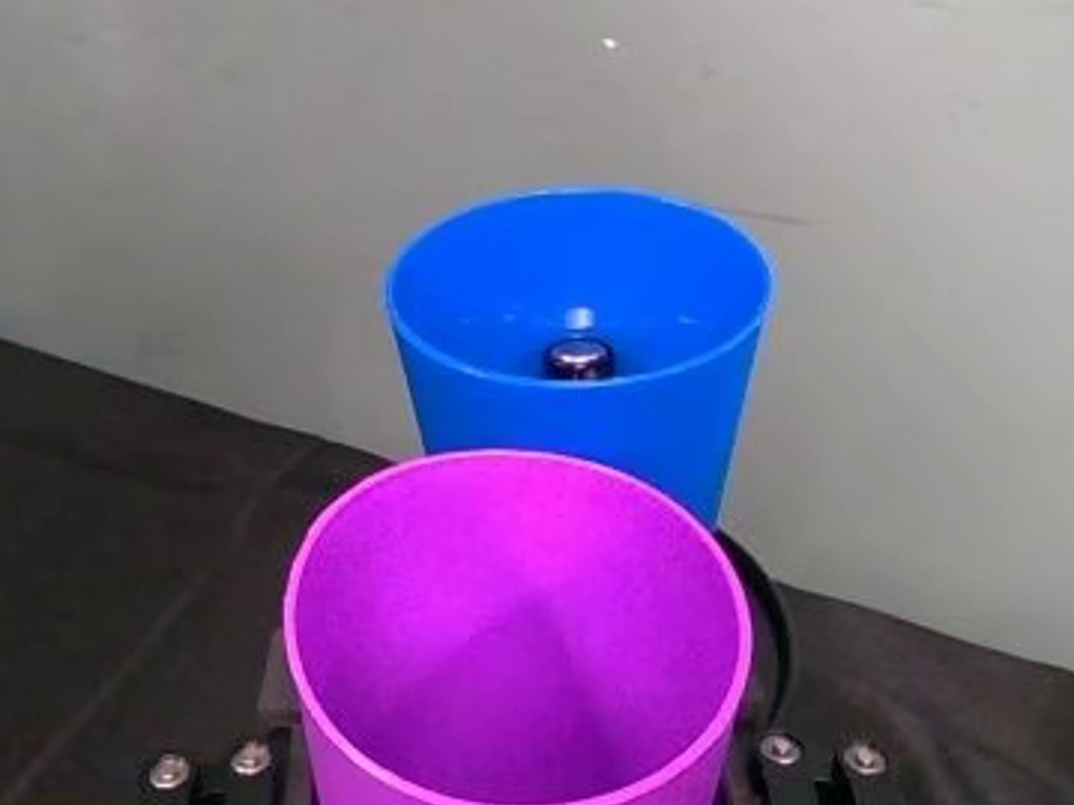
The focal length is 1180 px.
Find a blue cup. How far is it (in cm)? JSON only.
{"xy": [650, 276], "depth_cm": 22.1}
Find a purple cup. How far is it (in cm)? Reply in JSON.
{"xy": [519, 629], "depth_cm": 15.6}
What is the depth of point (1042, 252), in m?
0.575
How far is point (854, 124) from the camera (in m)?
0.585
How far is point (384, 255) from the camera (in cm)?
78.6
